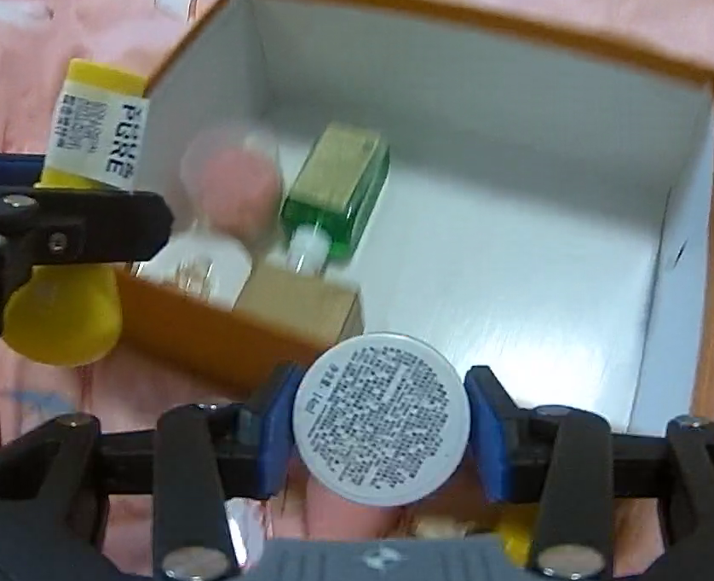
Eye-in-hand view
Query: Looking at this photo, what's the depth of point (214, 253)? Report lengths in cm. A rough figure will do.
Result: 37 centimeters
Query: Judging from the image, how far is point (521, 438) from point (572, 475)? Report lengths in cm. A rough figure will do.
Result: 2 centimeters
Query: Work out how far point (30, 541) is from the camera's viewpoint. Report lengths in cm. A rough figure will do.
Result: 6 centimeters
